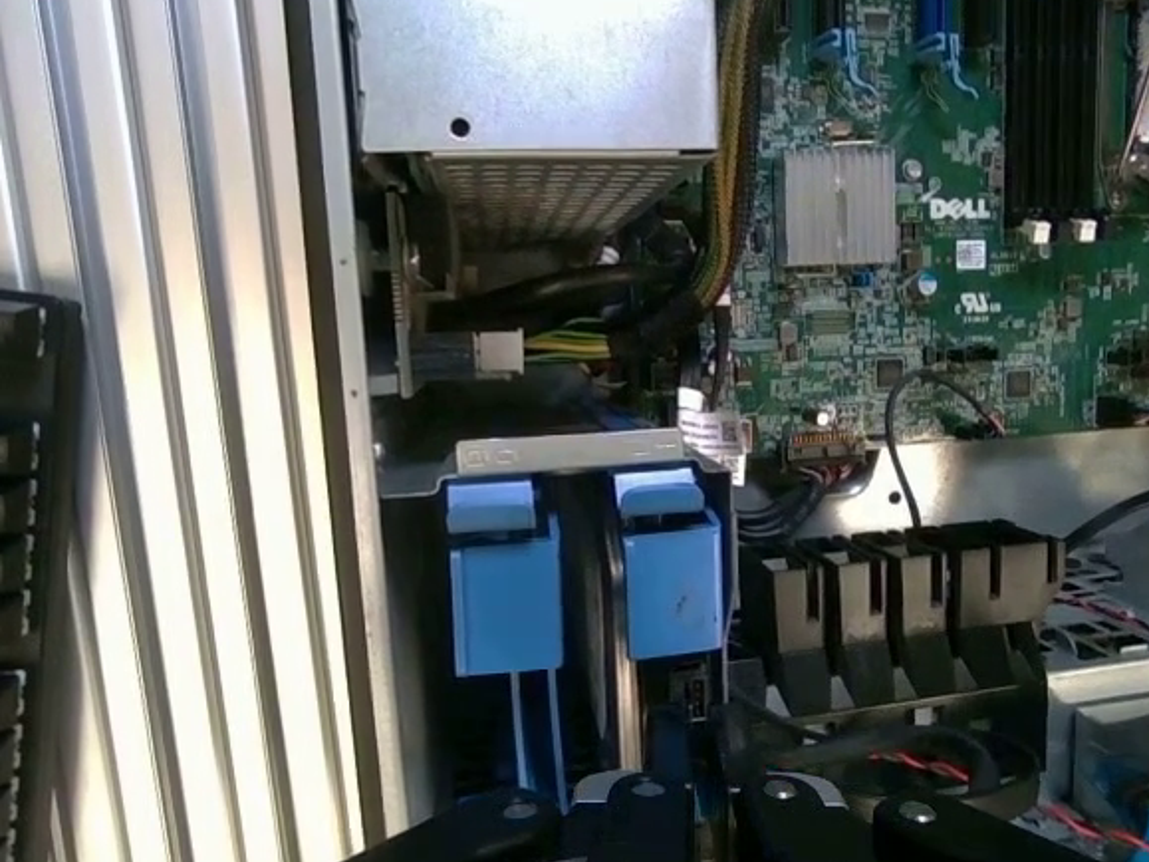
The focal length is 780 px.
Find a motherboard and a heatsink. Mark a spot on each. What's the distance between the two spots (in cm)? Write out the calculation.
Motherboard: pixel (1013, 145), depth ≈ 29.7 cm
Heatsink: pixel (836, 215), depth ≈ 28.3 cm
Gap in the image plane ≈ 7.8 cm
Depth gap = 29.7 - 28.3 = 1.4 cm
Total distance = √(gap in the image plane² + depth gap²) = √(7.8² + 1.4²) = 7.9 cm
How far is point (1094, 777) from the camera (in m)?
0.230
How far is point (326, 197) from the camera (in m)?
0.123
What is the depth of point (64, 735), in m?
0.288
